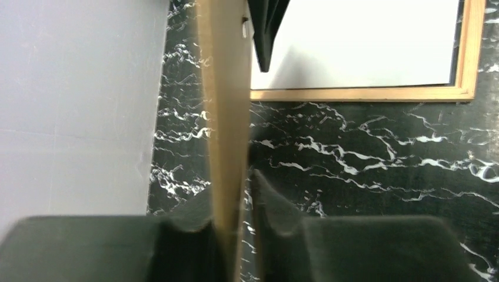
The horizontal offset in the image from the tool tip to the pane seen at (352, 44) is 18.4 centimeters right.
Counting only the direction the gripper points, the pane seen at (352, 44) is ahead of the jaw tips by 31.8 centimeters.
